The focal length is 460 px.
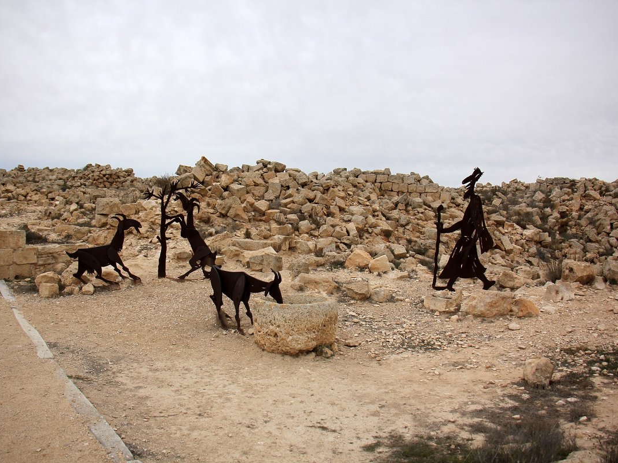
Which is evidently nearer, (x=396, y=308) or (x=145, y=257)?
(x=396, y=308)

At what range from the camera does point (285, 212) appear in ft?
49.9

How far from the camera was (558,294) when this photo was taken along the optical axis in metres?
8.28

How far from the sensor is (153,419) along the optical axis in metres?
4.62

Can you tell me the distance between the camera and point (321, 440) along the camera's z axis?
4318mm

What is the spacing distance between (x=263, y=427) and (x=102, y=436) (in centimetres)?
148

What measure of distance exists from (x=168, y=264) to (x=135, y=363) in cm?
556

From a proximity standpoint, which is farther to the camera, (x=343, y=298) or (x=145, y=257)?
(x=145, y=257)

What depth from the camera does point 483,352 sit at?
670 centimetres

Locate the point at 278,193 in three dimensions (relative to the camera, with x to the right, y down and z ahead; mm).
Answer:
(-1113, -1396, 16710)

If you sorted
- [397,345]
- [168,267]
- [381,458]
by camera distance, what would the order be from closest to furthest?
[381,458] → [397,345] → [168,267]

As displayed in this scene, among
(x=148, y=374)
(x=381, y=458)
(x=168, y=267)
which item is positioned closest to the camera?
(x=381, y=458)

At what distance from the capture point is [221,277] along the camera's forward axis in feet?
25.6

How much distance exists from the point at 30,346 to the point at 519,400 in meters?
6.32

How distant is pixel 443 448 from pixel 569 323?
422cm

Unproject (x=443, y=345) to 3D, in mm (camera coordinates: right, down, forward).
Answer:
(2108, 1778, 7229)

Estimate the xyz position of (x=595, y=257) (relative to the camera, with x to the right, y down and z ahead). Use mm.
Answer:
(8785, 807, 14213)

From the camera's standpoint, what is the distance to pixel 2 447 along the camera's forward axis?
12.3 ft

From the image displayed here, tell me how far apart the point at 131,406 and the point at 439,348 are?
451 centimetres

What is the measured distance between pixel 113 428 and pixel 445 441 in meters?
3.02

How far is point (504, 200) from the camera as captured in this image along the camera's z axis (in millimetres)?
21560

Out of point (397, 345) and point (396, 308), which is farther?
point (396, 308)

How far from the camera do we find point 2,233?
35.2ft
